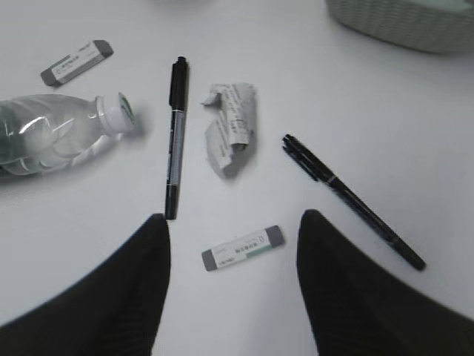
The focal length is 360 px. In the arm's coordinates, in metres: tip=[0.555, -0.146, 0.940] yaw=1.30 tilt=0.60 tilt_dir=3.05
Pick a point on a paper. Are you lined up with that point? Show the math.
Paper: pixel (233, 128)
Going straight down, the gripper lands at: (255, 231)
Error right in the image ≈ -0.014 m
Error up in the image ≈ 0.072 m
Image right, in the arm's axes = (cos(yaw), sin(yaw)) = (cos(1.30), sin(1.30)) = (0.267, 0.964)
Image up, in the arm's axes = (-sin(yaw), cos(yaw)) = (-0.964, 0.267)
Move = error right · image right + error up · image up = -0.014 · (0.267, 0.964) + 0.072 · (-0.964, 0.267) = (-0.073, 0.006) m
Target = tip + move = (0.555, -0.146) + (-0.073, 0.006) = (0.482, -0.140) m
Distance to move = √((-0.073)² + 0.006²) = 0.073 m
Lined up (within 0.02 m)? 0.073 ≥ 0.02, so no
